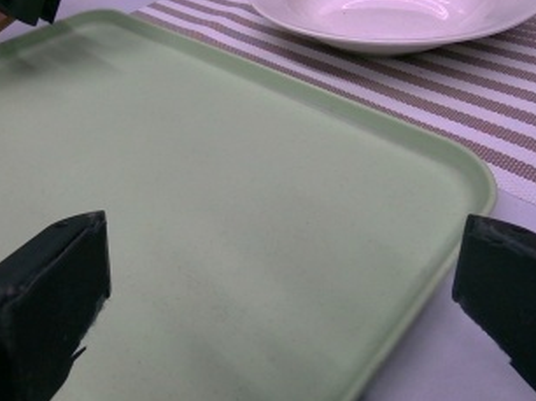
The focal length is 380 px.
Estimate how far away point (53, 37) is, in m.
0.349
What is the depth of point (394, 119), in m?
0.204
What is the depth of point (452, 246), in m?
0.159
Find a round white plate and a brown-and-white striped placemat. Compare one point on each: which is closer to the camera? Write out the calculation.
Round white plate: pixel (370, 20), depth ~ 30.4 cm
Brown-and-white striped placemat: pixel (510, 91), depth ~ 23.5 cm
Comparison: 23.5 < 30.4
Closer to the camera: brown-and-white striped placemat
